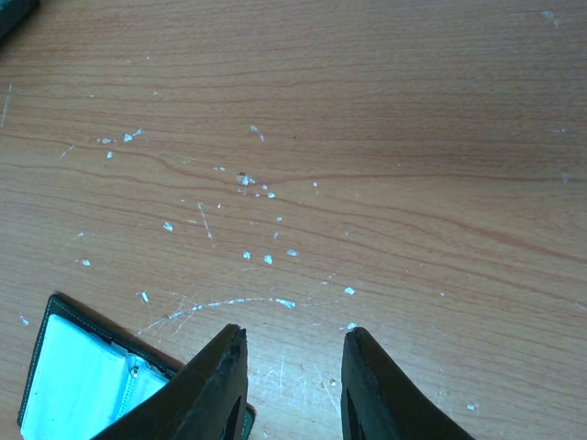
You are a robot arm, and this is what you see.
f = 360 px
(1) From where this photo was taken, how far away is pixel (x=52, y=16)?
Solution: 8.8 in from the camera.
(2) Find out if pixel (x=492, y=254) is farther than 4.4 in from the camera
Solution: yes
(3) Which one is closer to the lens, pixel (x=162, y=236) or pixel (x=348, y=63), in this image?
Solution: Pixel (x=348, y=63), I think.
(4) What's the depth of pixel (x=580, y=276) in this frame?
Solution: It's 5.8 in away.
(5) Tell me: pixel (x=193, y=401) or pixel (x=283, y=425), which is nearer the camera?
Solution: I'd say pixel (x=193, y=401).
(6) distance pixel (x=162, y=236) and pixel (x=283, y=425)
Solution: roughly 4.9 in
